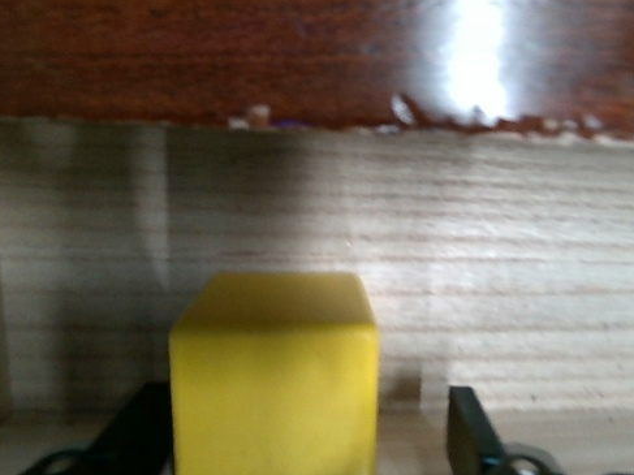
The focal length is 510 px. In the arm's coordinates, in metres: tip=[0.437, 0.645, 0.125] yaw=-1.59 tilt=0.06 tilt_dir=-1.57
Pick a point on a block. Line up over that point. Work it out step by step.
Block: at (275, 352)
Spot straight below the gripper: (313, 401)
Error right in the picture ~ -0.009 m
Error up in the picture ~ 0.034 m
Picture right, in the arm's axes = (cos(yaw), sin(yaw)) = (cos(-1.59), sin(-1.59)) = (-0.019, -1.000)
Picture up, in the arm's axes = (-sin(yaw), cos(yaw)) = (1.000, -0.019)
Move = error right * picture right + error up * picture up = -0.009 * (-0.019, -1.000) + 0.034 * (1.000, -0.019) = (0.034, 0.008) m
New position = tip + move = (0.437, 0.645) + (0.034, 0.008) = (0.471, 0.653) m
Length of the move = sqrt(0.034**2 + 0.008**2) = 0.035 m
Already lined up (within 0.02 m)? 0.035 >= 0.02, so no
